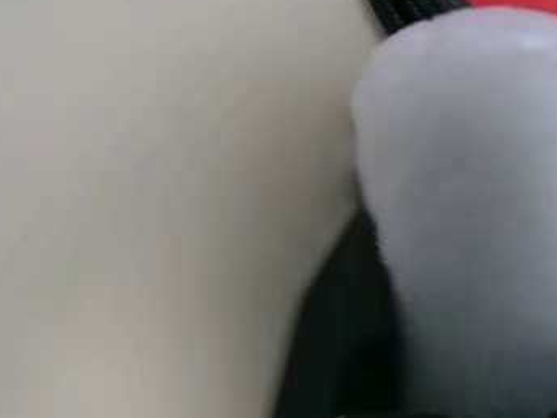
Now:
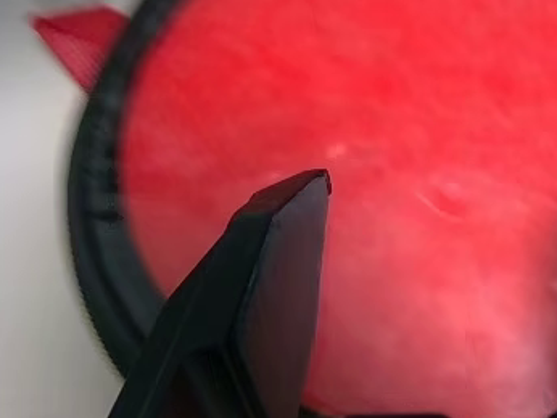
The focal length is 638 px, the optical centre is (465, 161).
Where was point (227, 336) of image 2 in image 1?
on the gripper
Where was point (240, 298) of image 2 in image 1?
on the gripper
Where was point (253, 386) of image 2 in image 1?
on the gripper
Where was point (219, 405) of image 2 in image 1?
on the gripper
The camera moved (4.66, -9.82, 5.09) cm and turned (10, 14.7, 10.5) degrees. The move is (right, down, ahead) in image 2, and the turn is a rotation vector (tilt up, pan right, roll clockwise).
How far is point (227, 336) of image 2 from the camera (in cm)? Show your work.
In image 1: it moves with the camera, so can't triangulate
Estimated depth: about 6.3 cm
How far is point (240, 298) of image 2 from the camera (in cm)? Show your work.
In image 1: it moves with the camera, so can't triangulate
Estimated depth: about 6.8 cm
